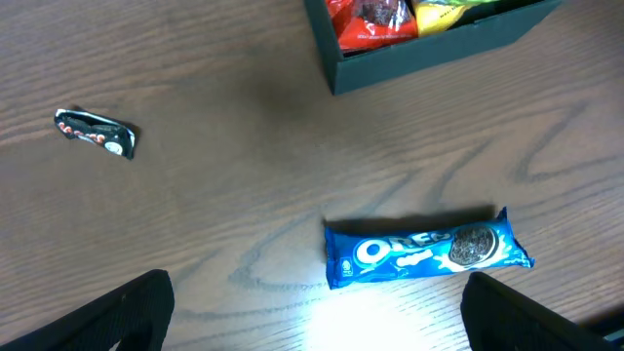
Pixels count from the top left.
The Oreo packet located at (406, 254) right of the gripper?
Yes
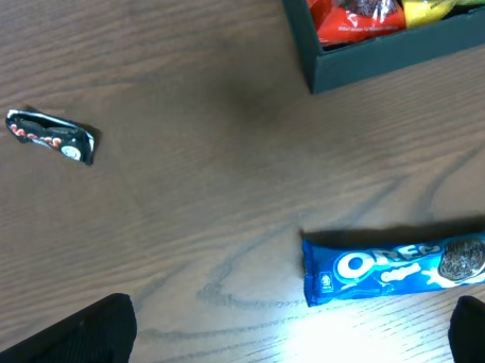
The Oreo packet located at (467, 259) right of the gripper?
Yes
